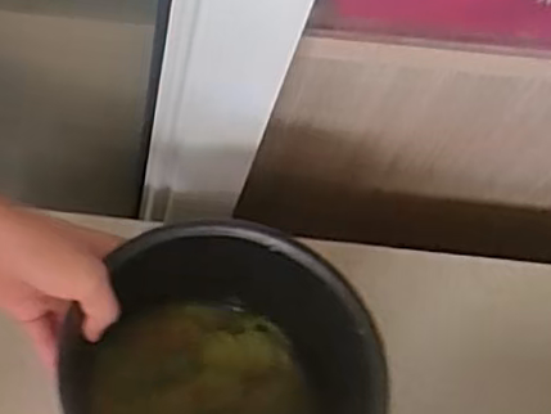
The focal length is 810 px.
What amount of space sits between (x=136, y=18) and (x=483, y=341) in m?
0.34

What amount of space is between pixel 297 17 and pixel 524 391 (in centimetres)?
32.0

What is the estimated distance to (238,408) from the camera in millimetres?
530

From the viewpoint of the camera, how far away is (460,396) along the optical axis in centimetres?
62.5

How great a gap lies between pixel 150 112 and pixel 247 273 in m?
0.15

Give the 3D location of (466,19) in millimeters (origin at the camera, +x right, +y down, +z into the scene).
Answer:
(119, -123, 581)

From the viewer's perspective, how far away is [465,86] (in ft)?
2.01

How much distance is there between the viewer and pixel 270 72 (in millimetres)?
534

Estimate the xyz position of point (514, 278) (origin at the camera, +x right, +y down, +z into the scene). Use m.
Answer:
(0.171, 0.053, 0.675)

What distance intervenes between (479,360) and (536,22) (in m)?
0.24

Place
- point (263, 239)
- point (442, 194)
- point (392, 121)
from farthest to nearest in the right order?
point (442, 194) > point (392, 121) > point (263, 239)

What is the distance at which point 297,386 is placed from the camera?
0.54m

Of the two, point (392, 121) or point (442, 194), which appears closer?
point (392, 121)

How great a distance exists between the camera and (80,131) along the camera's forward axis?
24.30 inches

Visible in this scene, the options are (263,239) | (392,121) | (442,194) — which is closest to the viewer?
(263,239)

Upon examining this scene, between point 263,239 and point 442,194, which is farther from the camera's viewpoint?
point 442,194

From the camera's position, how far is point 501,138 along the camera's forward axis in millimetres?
680

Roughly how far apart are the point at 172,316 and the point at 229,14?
0.672ft

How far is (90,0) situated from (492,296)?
370 mm

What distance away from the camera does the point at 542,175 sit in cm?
73.7

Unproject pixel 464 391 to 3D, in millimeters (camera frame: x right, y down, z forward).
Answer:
(126, 130, 626)

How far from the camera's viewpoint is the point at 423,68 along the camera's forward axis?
1.942 feet
